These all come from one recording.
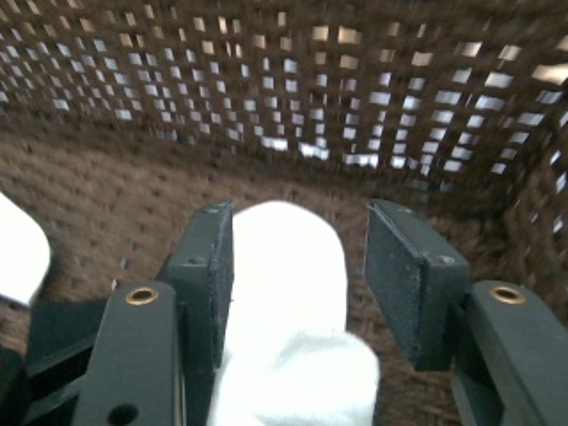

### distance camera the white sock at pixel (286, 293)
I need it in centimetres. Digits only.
17.3

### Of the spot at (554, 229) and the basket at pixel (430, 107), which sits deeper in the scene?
basket at pixel (430, 107)

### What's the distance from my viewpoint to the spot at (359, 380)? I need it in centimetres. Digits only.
13.0

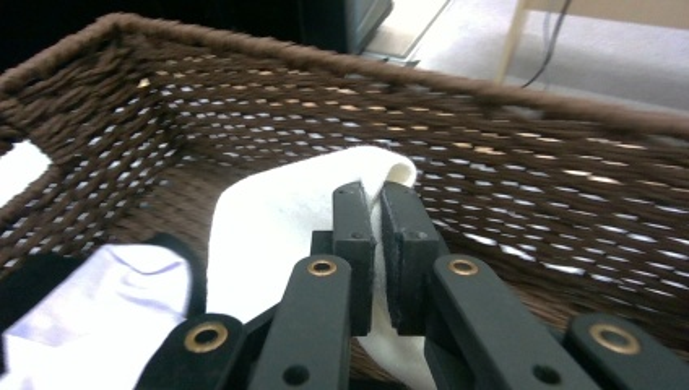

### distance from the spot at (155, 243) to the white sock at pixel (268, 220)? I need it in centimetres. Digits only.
13.3

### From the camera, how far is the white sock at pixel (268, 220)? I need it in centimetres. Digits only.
14.1

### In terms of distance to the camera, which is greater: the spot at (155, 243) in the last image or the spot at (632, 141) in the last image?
spot at (155, 243) in the last image

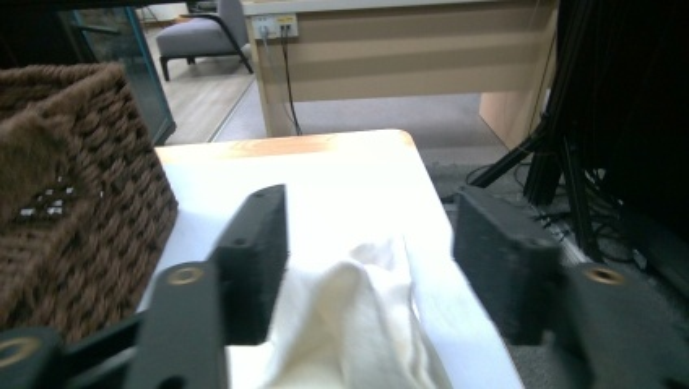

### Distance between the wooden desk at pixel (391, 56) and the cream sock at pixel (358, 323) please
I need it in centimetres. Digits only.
143.1

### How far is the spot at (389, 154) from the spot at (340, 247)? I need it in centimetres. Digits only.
14.5

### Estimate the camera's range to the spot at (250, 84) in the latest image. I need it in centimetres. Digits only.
287.3

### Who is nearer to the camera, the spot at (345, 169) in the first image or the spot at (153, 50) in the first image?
spot at (153, 50) in the first image

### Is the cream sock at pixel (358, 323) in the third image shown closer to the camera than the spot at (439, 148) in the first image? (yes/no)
yes

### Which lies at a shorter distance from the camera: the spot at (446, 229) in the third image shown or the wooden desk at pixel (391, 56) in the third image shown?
spot at (446, 229) in the third image shown

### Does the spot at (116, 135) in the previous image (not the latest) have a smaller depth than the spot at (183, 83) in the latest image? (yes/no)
yes

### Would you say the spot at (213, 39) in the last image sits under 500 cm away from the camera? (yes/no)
yes

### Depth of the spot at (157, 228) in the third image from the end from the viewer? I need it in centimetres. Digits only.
20.7

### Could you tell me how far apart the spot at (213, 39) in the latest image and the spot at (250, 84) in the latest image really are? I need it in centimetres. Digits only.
64.6

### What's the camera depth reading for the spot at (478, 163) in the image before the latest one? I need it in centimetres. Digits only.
18.1

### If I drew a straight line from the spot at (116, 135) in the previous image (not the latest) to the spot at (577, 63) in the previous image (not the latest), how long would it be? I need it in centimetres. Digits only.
185.9

